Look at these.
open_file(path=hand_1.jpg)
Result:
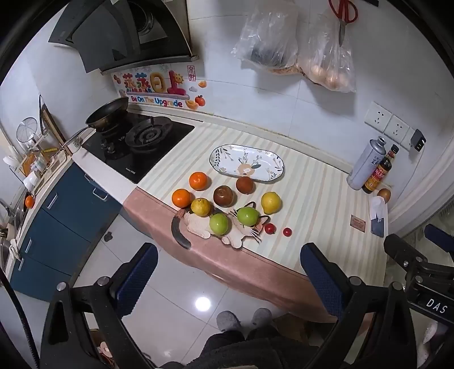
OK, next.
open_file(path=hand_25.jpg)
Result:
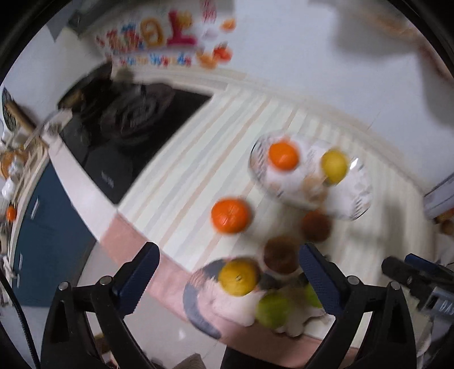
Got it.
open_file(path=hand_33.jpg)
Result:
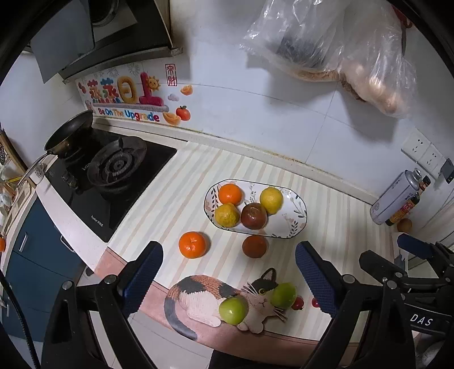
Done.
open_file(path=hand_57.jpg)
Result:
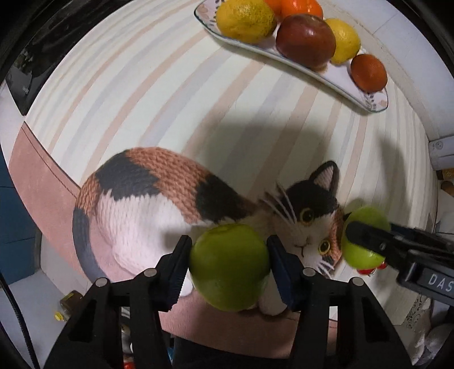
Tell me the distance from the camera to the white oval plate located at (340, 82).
0.147 meters

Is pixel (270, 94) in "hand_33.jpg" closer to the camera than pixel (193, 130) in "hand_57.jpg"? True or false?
False

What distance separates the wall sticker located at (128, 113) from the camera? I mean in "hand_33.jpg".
0.645 meters

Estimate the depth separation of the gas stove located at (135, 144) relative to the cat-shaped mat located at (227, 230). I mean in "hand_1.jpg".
0.206 meters

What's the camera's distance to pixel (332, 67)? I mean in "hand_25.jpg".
0.258 meters

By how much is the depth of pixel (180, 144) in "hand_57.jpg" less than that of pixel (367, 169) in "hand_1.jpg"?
0.348 meters

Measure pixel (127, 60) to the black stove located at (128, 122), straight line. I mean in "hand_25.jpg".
0.481 meters

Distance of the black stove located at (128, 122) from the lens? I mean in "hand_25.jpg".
0.406 meters

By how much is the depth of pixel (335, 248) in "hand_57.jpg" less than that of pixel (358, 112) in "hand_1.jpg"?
0.279 meters

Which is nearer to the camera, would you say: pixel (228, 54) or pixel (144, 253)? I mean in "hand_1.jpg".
Pixel (144, 253)

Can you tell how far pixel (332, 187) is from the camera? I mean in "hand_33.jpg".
0.522 meters

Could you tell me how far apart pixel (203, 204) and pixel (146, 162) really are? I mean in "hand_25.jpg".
0.178 meters

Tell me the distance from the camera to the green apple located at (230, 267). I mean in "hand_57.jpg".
0.091 meters

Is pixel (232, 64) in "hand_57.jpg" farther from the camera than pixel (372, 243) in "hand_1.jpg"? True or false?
False

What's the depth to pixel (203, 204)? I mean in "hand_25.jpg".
0.325 meters

